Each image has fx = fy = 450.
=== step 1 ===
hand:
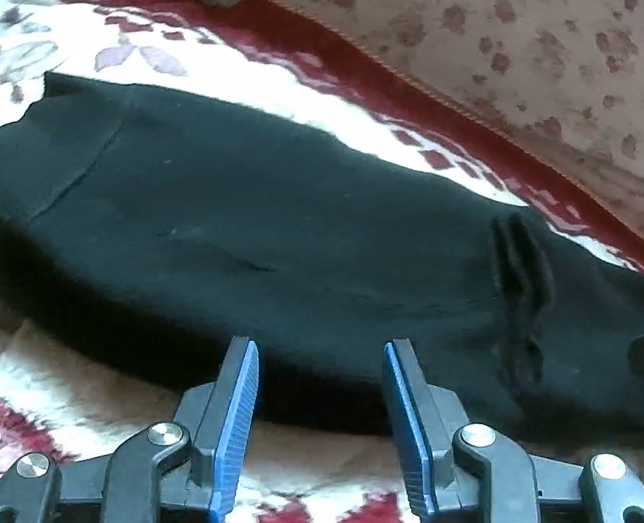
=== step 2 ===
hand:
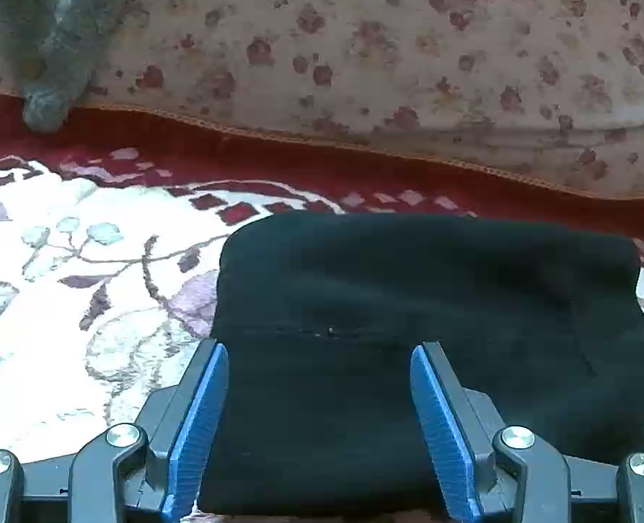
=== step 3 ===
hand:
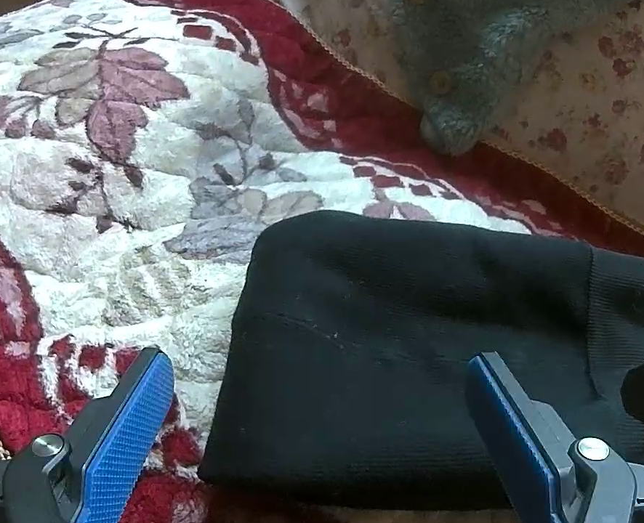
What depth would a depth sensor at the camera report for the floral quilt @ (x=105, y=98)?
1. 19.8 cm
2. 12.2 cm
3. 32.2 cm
3
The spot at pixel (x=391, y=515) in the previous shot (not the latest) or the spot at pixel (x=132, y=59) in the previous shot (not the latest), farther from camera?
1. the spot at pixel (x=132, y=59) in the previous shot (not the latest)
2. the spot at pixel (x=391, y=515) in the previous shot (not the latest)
1
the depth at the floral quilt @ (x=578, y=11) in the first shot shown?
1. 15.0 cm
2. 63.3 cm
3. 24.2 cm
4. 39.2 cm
4
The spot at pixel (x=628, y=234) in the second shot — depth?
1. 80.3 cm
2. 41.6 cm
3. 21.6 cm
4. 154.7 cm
2
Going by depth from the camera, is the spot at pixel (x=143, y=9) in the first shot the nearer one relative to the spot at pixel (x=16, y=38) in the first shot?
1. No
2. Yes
1
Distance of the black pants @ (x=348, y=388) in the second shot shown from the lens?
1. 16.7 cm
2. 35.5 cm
1
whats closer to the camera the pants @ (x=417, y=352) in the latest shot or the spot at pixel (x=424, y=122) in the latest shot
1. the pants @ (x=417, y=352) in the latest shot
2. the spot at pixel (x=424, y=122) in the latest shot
1
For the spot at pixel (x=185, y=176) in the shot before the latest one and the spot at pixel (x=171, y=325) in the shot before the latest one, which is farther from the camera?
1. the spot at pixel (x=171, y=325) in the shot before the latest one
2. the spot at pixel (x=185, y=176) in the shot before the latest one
2
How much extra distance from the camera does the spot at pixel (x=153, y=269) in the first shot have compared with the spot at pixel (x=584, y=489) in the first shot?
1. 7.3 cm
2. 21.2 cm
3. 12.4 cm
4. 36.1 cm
1
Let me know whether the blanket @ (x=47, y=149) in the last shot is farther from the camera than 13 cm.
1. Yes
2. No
1
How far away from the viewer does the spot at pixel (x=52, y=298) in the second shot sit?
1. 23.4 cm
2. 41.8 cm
1
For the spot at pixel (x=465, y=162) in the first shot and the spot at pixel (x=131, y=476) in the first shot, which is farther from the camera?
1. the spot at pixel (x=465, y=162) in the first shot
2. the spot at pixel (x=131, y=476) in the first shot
1
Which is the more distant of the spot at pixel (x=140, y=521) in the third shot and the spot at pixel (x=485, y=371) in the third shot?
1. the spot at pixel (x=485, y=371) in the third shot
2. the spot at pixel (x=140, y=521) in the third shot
2
